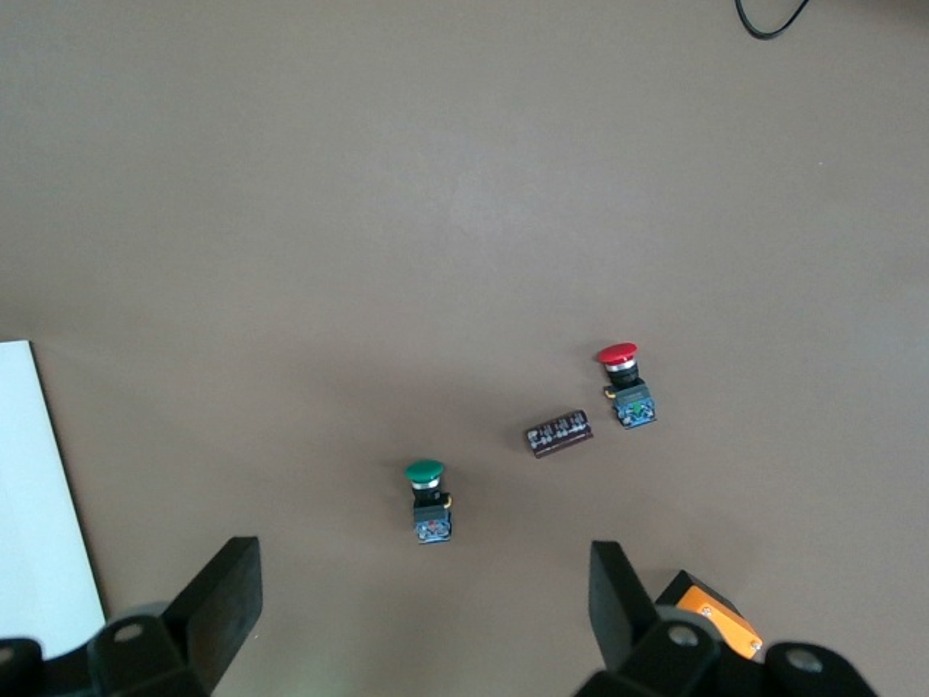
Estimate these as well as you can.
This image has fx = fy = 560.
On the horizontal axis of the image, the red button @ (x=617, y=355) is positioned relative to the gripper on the right.
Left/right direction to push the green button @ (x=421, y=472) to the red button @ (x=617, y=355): right.
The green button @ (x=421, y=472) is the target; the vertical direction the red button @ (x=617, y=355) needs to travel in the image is down.
